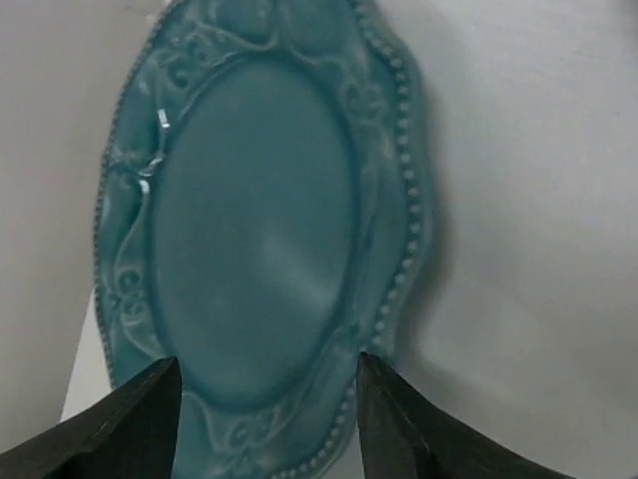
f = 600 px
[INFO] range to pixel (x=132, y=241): 28.5 cm
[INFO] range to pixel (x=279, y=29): 21.5 cm
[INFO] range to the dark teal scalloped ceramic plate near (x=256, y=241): 22.6 cm
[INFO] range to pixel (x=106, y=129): 36.7 cm
